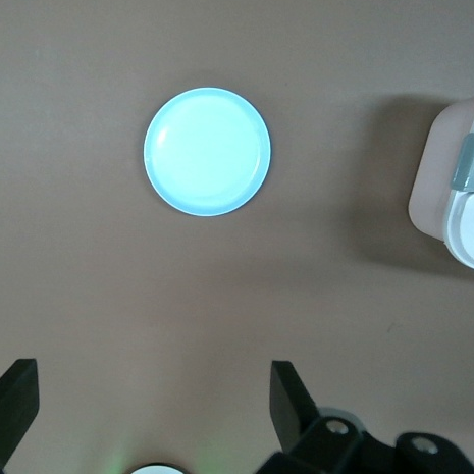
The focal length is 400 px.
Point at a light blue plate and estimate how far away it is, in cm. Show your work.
Location: (208, 142)
Edges: (206, 88), (206, 215)
Apparent size = 215 - 88 = 127 px
Real size ≈ 18.5 cm
Distance = focal length · real size / apparent size = 400 · 18.5 / 127 = 58.3 cm
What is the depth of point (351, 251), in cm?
61.9
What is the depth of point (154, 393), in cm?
67.6
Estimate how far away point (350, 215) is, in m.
0.609
